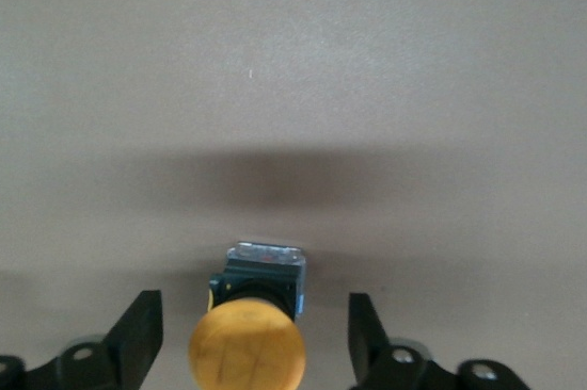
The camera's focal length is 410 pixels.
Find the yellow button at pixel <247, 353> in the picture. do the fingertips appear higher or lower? higher
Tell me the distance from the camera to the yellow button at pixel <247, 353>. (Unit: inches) 5.3
